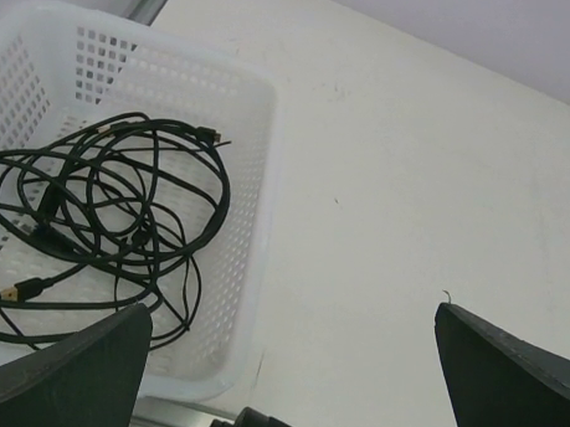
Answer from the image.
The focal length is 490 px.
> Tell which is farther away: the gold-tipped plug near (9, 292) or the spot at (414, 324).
spot at (414, 324)
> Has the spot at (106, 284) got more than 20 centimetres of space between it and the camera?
Yes.
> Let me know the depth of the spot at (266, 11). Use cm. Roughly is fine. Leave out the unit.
80
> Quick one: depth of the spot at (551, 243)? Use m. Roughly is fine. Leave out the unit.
0.66
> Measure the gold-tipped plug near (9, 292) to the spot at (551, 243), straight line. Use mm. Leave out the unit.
650
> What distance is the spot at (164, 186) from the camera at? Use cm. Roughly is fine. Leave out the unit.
52
